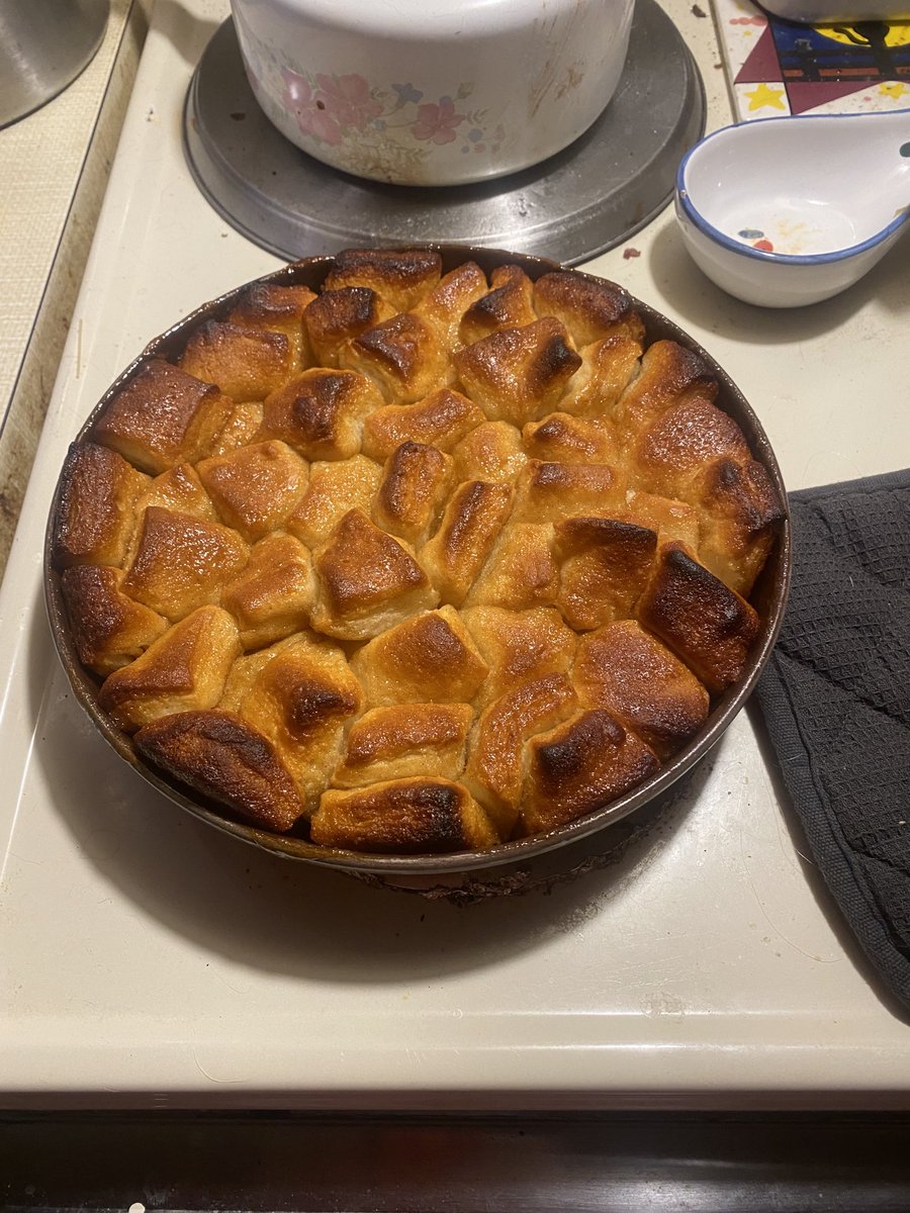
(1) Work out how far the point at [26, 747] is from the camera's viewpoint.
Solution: 48.6 centimetres.
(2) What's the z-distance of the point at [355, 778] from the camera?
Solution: 38.4 centimetres.
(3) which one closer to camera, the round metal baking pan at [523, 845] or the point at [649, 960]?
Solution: The round metal baking pan at [523, 845].
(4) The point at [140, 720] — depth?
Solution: 39.8 centimetres.
